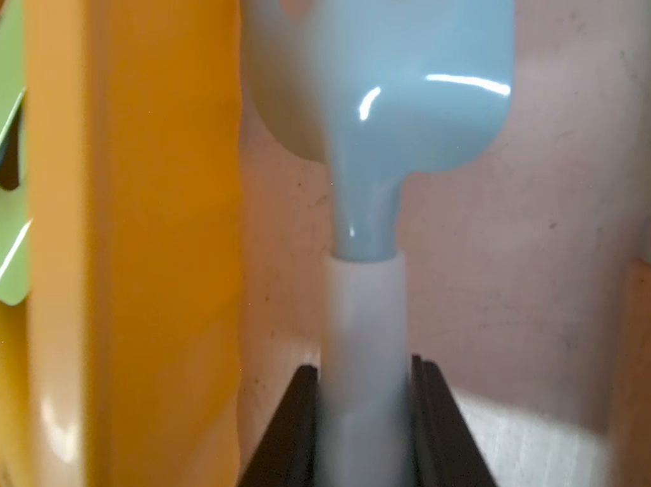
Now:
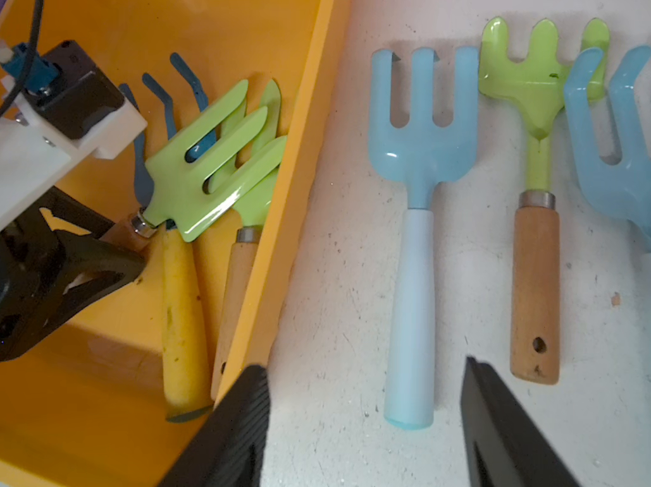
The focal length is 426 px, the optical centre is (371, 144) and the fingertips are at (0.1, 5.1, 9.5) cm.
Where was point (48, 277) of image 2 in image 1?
out of view
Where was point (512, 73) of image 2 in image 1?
out of view
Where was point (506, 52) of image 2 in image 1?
out of view
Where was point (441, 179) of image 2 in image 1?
[413, 164]
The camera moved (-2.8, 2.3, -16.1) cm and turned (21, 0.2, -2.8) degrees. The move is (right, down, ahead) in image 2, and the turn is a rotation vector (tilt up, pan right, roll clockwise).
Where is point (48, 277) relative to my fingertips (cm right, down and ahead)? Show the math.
In image 1: out of view, so can't triangulate
Estimated depth ≈ 22.1 cm
Right of the camera ≈ -16.7 cm
Down from the camera ≈ 6.4 cm
From the fingertips = (right, down, depth) - fingertips = (-16.7, 6.4, 22.1) - (0.1, 5.1, 9.5) = (-16.8, 1.3, 12.6) cm
Between the fingers? no
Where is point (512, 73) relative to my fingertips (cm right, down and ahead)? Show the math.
In image 1: out of view, so can't triangulate
Estimated depth ≈ 26.2 cm
Right of the camera ≈ 8.7 cm
Down from the camera ≈ -4.1 cm
From the fingertips = (right, down, depth) - fingertips = (8.7, -4.1, 26.2) - (0.1, 5.1, 9.5) = (8.6, -9.2, 16.7) cm
Between the fingers? no
